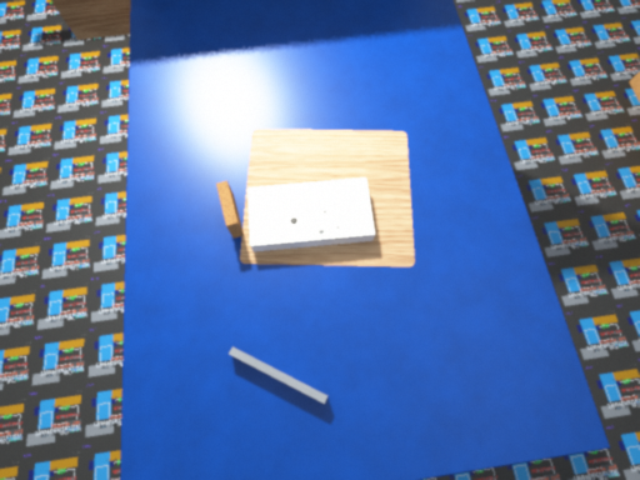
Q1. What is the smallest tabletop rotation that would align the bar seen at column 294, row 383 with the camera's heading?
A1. approximately 64 degrees

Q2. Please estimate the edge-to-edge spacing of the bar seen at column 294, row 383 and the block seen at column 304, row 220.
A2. approximately 17 centimetres

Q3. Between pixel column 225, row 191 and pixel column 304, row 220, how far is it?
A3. approximately 15 centimetres

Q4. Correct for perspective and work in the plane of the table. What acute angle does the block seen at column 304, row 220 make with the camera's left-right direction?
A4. approximately 6 degrees

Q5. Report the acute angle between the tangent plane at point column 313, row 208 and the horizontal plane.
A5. approximately 0 degrees

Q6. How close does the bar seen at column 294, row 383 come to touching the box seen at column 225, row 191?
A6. approximately 19 centimetres

